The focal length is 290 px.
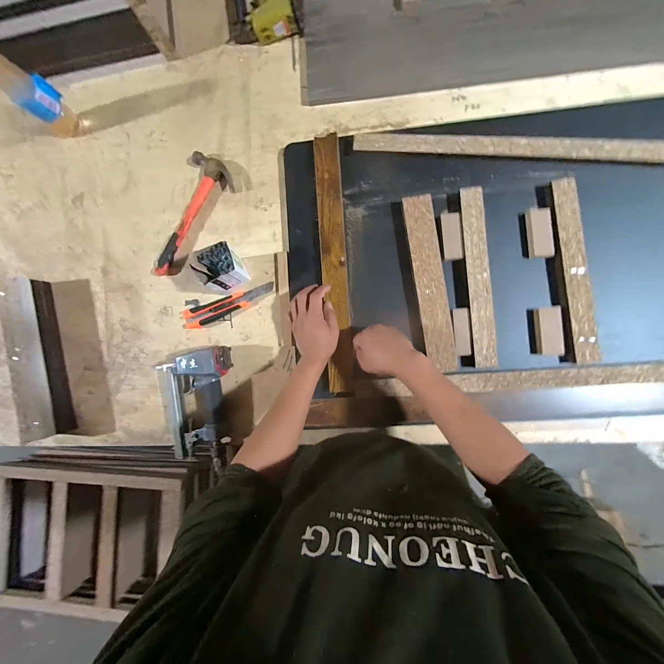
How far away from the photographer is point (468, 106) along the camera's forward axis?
545 millimetres

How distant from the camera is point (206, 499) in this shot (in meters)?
0.301

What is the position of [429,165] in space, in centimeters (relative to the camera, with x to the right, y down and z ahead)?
(17.8, -30.4, 52.4)

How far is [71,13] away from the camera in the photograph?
0.536 m

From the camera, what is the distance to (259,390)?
562mm

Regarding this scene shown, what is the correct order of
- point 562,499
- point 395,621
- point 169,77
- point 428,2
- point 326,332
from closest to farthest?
point 395,621, point 562,499, point 326,332, point 428,2, point 169,77

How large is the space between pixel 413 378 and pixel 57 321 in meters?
0.716

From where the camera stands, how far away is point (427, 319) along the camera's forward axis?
0.496 meters

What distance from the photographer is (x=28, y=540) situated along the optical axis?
82.8 cm

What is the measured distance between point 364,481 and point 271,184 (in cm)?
54.8

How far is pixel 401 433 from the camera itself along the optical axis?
511 mm

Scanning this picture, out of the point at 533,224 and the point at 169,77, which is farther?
the point at 169,77

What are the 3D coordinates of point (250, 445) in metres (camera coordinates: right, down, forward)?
(-0.108, 0.149, 0.378)

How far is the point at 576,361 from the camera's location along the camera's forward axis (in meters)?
0.475

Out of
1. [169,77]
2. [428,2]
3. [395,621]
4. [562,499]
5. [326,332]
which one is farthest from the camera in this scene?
[169,77]

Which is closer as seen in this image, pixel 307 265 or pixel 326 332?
pixel 326 332

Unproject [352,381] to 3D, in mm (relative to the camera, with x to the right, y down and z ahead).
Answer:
(36, 87, 508)

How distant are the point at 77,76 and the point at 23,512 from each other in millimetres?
1120

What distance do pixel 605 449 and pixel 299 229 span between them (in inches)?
62.12

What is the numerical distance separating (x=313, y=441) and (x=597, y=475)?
1443mm

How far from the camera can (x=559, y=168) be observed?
502mm

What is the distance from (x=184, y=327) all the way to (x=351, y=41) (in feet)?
2.134
